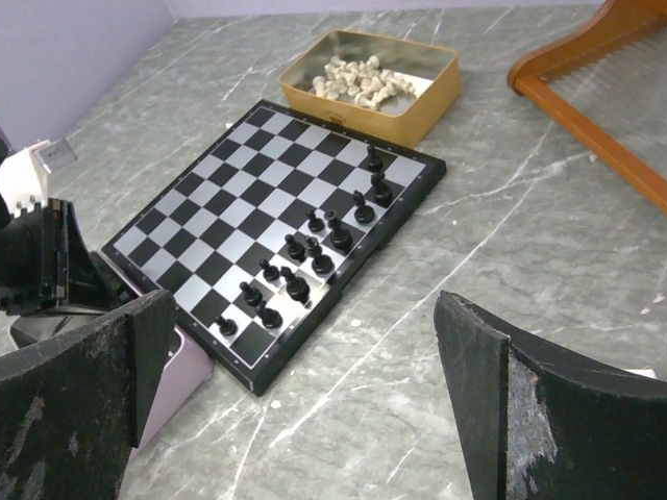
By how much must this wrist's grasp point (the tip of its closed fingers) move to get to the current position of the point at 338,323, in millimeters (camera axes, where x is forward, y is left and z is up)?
(246, -14, -46)

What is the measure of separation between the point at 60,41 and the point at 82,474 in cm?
83.8

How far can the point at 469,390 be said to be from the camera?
0.117 metres

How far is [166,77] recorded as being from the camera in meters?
0.750

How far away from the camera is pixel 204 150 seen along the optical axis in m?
0.598

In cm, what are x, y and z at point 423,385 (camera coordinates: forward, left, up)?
(34.4, -6.8, -10.3)

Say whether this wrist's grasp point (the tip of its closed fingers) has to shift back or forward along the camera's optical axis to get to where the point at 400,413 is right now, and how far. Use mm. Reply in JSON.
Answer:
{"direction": "forward", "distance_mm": 188}

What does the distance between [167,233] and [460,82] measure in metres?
0.380

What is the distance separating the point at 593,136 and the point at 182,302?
40.7 cm

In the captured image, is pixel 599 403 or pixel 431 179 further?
pixel 431 179

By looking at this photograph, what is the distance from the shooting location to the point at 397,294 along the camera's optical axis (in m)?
0.395

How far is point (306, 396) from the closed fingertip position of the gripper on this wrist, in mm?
238

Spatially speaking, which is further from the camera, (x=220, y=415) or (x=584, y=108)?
(x=584, y=108)

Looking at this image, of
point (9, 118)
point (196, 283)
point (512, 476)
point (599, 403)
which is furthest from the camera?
point (9, 118)

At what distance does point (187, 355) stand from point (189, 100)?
0.457m

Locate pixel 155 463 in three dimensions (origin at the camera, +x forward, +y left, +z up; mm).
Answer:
(367, 147, -176)

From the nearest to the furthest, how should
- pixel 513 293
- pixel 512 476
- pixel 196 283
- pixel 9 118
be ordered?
pixel 512 476, pixel 513 293, pixel 196 283, pixel 9 118

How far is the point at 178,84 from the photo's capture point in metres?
0.721

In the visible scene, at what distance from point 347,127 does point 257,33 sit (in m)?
0.348

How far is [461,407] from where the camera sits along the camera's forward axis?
0.408 ft

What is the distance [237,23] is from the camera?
0.792m

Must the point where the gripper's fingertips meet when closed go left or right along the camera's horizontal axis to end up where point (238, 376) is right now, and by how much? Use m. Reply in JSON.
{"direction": "left", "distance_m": 0.070}

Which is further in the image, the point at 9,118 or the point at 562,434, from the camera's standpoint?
the point at 9,118

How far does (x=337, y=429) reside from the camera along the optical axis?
343 millimetres

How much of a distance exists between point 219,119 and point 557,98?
1.391 ft

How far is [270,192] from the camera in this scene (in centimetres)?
48.9

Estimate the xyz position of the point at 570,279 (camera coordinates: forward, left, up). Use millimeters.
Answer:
(360, -187, -23)
